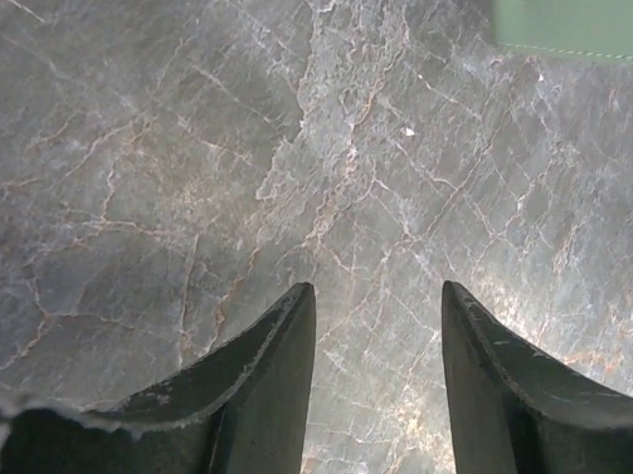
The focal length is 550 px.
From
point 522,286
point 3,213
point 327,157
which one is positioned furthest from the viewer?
point 522,286

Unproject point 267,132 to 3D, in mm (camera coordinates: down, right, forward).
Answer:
(-31, -14, 161)

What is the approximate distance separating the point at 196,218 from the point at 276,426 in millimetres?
75

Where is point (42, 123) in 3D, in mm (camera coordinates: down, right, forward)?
(-26, -62, 133)

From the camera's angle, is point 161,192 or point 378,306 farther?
point 378,306

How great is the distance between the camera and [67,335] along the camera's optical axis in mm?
140

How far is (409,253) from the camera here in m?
0.193

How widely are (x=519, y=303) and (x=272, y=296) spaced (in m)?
0.119

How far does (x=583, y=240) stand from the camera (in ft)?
0.819

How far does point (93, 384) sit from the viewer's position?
0.144 metres

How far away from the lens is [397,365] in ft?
0.640

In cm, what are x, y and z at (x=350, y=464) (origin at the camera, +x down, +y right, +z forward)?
(7.9, 1.2, 18.9)

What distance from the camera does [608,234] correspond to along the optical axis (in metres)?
0.261

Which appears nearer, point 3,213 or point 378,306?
point 3,213

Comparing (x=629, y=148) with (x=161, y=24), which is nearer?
(x=161, y=24)

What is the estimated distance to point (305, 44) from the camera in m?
0.164

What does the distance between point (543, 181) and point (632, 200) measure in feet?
0.260

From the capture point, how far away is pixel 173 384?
85 mm

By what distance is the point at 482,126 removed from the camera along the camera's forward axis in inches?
8.13

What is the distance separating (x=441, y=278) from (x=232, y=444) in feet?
0.484

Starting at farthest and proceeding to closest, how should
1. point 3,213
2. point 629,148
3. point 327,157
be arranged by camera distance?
1. point 629,148
2. point 327,157
3. point 3,213

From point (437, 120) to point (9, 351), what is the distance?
146 mm

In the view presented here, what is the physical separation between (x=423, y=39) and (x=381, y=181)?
0.053 metres
